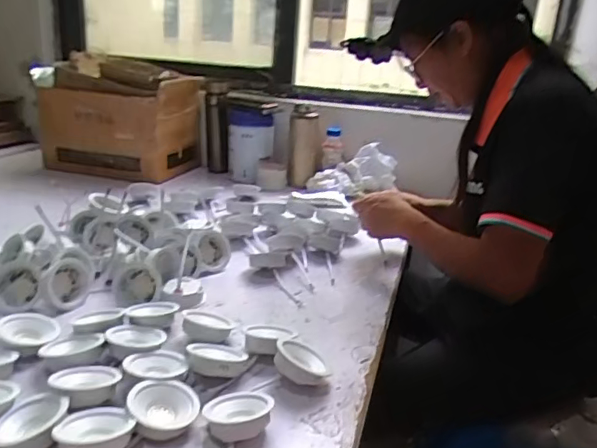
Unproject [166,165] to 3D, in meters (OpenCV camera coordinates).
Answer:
(-0.392, -0.172, 1.570)

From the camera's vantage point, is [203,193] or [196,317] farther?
[203,193]

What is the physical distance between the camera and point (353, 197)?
4.578 feet

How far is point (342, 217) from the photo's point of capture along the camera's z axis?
1.178 m

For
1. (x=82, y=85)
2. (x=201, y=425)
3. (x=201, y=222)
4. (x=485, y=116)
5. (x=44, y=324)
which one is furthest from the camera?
(x=82, y=85)

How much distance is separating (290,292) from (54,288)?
35.7 centimetres

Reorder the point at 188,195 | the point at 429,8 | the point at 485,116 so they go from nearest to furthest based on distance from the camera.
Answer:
1. the point at 485,116
2. the point at 429,8
3. the point at 188,195

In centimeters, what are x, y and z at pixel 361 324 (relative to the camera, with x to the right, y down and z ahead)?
(9.3, 14.8, 78.3)

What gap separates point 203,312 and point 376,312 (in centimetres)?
26.5

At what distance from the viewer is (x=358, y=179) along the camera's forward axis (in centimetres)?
144.0

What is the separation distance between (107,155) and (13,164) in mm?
303

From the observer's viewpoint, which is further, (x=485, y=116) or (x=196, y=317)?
(x=485, y=116)

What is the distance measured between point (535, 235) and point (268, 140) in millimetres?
938

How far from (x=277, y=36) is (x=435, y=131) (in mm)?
562

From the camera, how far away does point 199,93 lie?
1.630 metres

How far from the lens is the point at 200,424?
0.555m

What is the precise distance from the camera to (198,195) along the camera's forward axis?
1.278 metres

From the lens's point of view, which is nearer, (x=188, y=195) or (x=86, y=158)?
(x=188, y=195)

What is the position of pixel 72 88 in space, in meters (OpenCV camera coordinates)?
(-0.625, -0.376, 1.468)

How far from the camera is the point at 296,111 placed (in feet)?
4.747

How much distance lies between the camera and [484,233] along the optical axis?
0.770 metres

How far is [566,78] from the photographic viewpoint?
0.804m

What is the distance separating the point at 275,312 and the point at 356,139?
2.789 ft
